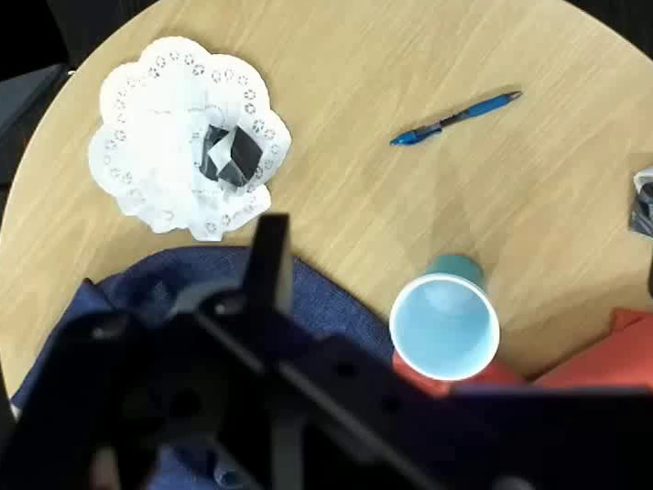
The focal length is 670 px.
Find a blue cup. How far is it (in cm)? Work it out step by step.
Pixel: (445, 326)
Endpoints: (392, 338), (490, 304)
Apparent size = √((490 - 392)² + (338 - 304)²) = 104 px
True size ≈ 10.6 cm
Depth = focal length × true size / apparent size = 670 × 10.6 / 104 = 68.3 cm
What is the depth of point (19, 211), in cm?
79.8
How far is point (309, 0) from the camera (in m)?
0.705
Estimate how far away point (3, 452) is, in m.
0.083
